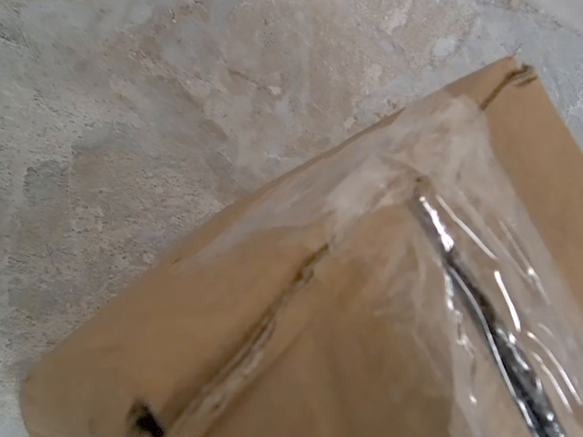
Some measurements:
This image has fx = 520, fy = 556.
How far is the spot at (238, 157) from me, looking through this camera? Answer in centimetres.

Looks like 27.4 centimetres.

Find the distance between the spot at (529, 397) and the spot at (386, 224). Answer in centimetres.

Best guess: 4.2 centimetres.

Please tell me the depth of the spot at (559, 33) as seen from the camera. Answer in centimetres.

Roughly 51.6 centimetres from the viewpoint.

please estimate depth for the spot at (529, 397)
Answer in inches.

3.9 inches, roughly.

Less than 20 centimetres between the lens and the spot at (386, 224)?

Yep.

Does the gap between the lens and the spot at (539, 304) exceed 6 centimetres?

Yep.

